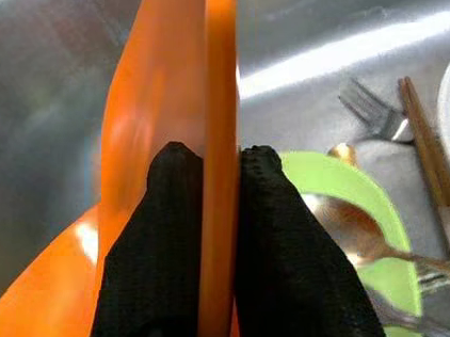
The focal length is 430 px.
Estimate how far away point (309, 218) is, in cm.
7.1
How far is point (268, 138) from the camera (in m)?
0.314
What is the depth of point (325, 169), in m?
0.261
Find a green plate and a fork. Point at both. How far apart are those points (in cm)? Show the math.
Green plate: at (316, 173), depth ≈ 25.9 cm
Fork: at (386, 123), depth ≈ 28.6 cm
Gap across the image ≈ 6.4 cm
Depth gap = 28.6 − 25.9 = 2.7 cm
Total distance = √(gap across the image² + depth gap²) = √(6.4² + 2.7²) = 6.9 cm
